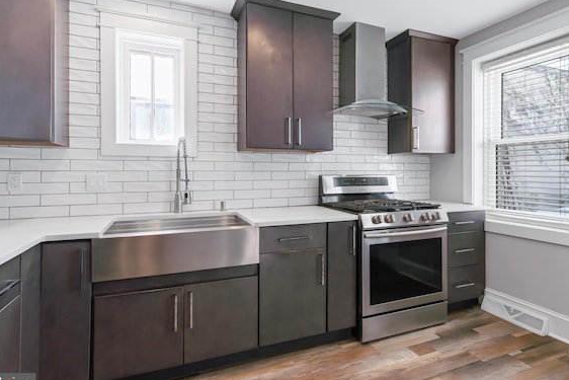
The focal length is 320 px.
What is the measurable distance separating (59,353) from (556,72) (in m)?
3.86

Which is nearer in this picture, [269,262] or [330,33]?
[269,262]

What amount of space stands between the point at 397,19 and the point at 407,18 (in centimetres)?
9

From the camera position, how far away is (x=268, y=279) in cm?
209

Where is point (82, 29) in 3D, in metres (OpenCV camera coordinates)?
(-1.41, -1.12, 2.21)

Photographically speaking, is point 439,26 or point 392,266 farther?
point 439,26

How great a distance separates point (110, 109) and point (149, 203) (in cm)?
73

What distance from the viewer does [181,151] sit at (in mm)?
2484

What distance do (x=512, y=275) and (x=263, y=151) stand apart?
2.39m

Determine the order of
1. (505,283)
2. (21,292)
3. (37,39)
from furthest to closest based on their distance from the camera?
(505,283) > (37,39) > (21,292)

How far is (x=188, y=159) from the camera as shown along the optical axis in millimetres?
2522

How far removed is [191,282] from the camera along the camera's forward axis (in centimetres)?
191

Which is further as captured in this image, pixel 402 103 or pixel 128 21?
pixel 402 103

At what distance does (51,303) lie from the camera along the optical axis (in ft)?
5.41

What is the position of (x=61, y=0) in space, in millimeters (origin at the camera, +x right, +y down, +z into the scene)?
(-1404, -1193, 1983)

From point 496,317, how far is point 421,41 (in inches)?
103

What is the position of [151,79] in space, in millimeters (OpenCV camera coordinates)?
(-1046, -871, 2489)

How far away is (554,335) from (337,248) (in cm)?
180

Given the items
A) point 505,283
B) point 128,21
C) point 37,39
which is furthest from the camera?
point 505,283

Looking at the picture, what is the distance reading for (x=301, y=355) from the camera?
2.21 m

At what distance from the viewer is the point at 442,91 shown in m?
3.15

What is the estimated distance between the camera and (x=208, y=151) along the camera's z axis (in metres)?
2.58

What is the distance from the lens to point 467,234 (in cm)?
285
